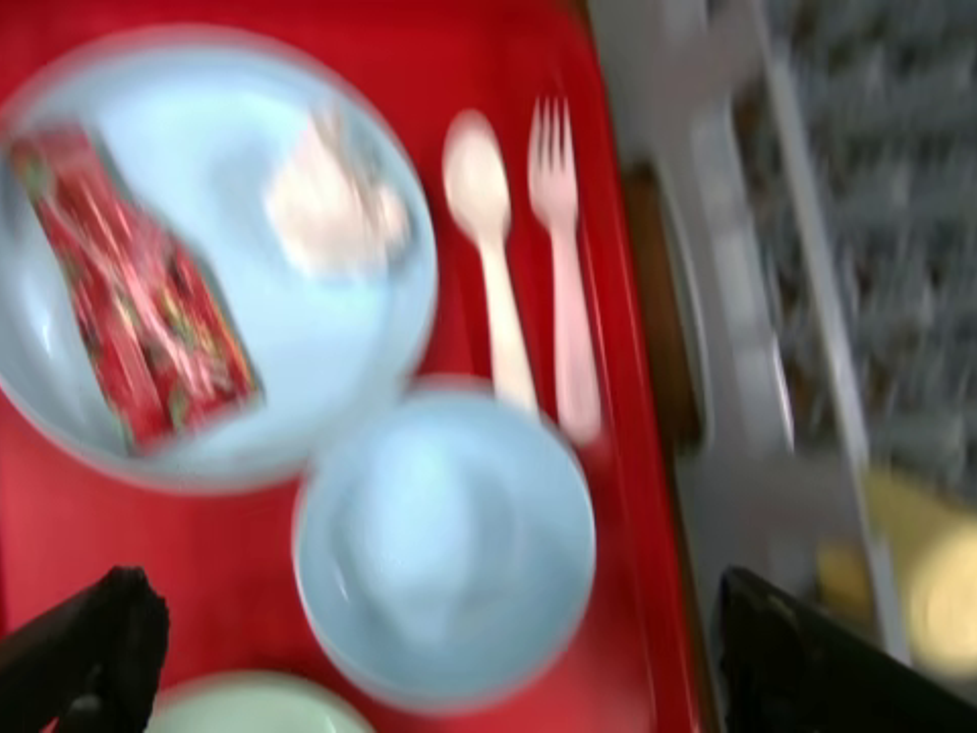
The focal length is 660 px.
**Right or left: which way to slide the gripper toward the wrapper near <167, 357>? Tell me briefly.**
Hmm, left.

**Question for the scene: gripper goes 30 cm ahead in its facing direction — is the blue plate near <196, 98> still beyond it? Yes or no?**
No

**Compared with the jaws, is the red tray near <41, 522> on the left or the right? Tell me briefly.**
Confirmed: left.

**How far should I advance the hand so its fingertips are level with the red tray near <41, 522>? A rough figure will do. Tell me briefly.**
13 cm.

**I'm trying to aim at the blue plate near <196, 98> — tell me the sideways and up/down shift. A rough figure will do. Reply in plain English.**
10 cm to the left and 5 cm up in the gripper frame.

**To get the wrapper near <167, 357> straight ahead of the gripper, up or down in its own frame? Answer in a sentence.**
In gripper coordinates, pointing straight at the wrapper near <167, 357> requires the gripper to move down.

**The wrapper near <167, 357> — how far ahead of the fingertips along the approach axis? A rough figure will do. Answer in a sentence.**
That'd be 17 cm.

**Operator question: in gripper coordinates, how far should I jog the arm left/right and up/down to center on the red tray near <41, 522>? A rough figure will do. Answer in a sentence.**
To center the red tray near <41, 522> on the tool axis, the gripper moves 16 cm to the left and 10 cm down.

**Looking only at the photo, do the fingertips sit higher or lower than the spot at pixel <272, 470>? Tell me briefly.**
In the photo, the fingertips appear lower than the spot at pixel <272, 470>.

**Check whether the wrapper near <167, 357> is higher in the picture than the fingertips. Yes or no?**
Yes.

